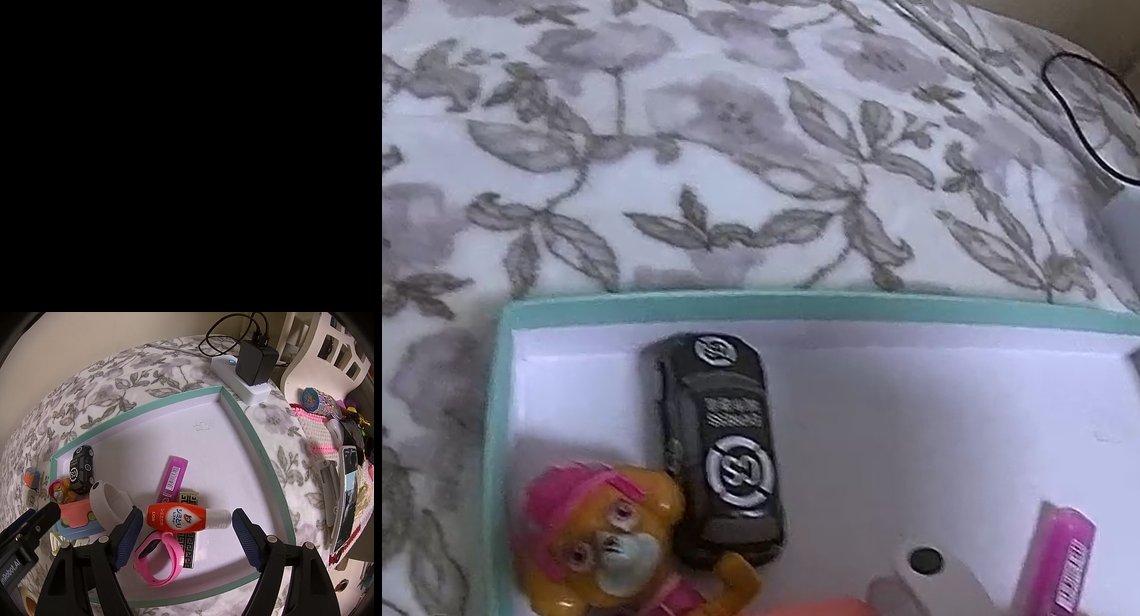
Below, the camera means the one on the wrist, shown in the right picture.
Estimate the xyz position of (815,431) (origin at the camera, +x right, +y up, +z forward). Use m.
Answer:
(0.018, -0.041, 0.209)

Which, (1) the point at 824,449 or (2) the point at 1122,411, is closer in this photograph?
(1) the point at 824,449

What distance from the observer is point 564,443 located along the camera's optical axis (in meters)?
0.184

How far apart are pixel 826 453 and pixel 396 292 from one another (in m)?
0.159

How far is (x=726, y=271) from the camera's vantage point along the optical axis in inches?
9.34

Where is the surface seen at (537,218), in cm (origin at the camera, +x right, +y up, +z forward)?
(-8.2, 3.6, 22.9)

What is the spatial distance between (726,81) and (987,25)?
256 mm

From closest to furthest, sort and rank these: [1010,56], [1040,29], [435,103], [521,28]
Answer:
[435,103] → [521,28] → [1010,56] → [1040,29]

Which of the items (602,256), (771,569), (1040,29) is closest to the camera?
(771,569)

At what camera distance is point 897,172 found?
0.294 m

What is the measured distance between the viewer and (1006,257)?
0.289 m

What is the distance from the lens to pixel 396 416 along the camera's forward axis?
0.176 meters

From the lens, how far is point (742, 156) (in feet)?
0.877

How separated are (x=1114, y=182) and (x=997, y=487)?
0.252 m

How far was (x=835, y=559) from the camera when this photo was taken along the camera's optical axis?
0.188 metres

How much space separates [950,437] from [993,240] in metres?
0.113

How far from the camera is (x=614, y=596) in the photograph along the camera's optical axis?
13.8 cm

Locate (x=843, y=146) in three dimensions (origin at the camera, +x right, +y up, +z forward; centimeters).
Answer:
(4.0, 7.7, 29.4)

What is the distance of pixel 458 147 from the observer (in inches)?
9.37

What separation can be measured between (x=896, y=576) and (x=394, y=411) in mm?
160

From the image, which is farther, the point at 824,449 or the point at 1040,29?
the point at 1040,29

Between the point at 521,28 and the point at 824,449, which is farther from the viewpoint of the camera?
the point at 521,28

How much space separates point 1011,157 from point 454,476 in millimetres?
315
